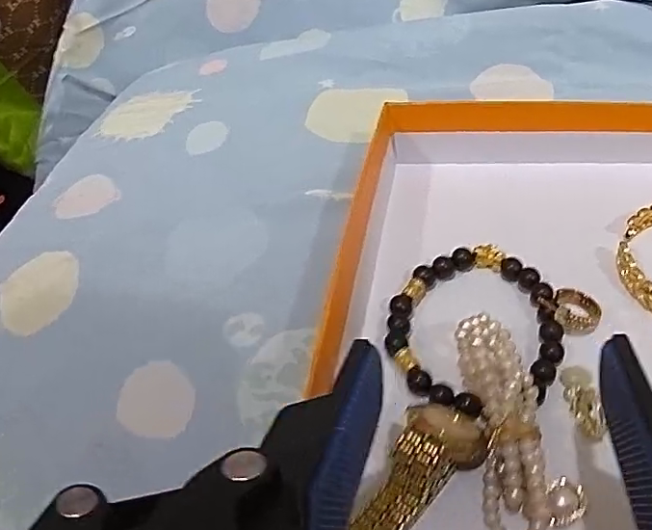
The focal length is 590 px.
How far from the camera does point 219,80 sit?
34.7 centimetres

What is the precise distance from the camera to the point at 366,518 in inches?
5.69

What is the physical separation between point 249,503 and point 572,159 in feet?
0.682

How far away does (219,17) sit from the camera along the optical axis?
445 millimetres

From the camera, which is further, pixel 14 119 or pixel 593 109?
pixel 14 119

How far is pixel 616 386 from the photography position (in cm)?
9.8

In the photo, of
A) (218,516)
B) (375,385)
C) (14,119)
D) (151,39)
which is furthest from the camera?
(14,119)

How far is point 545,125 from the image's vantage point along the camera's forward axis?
22.8cm

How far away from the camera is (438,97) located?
286mm

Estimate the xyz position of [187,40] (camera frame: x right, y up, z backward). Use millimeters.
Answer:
(-121, 176, -453)

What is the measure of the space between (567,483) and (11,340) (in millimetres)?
209

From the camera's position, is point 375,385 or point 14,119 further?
point 14,119

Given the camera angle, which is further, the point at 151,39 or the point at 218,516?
the point at 151,39

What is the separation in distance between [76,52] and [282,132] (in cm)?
27.1

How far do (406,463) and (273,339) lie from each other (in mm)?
68

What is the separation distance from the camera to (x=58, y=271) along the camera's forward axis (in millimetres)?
243

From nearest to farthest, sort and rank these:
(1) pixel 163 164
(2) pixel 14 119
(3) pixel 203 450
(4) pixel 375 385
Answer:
(4) pixel 375 385, (3) pixel 203 450, (1) pixel 163 164, (2) pixel 14 119

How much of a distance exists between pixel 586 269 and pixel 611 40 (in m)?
0.174

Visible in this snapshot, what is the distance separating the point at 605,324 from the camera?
176 millimetres

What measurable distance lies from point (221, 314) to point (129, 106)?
19.9cm

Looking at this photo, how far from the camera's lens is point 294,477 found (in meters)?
0.085

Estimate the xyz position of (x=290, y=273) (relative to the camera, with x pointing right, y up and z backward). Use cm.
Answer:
(-1.3, -0.3, -21.8)

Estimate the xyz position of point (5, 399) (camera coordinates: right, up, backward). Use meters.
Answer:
(-0.124, -0.052, -0.198)
